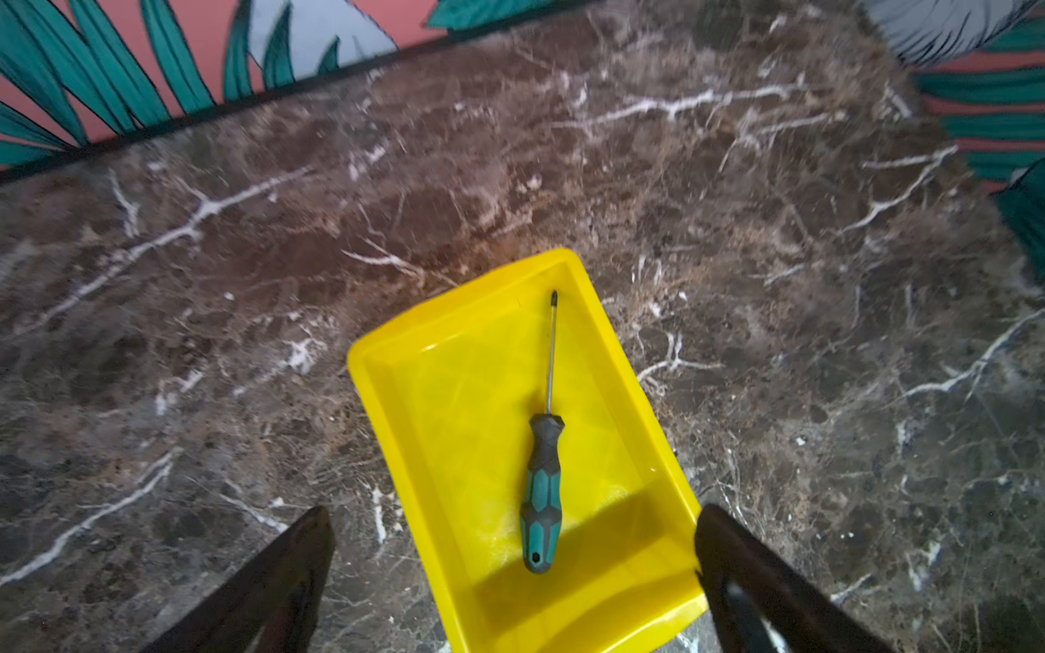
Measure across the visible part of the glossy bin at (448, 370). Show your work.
Actual size ≈ 17.5 cm
Edge pixels: (407, 520), (659, 428)
Size in pixels = √((659 − 407)² + (520 − 428)²) = 268 px
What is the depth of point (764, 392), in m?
0.341
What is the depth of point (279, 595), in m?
0.073
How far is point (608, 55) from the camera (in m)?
0.405
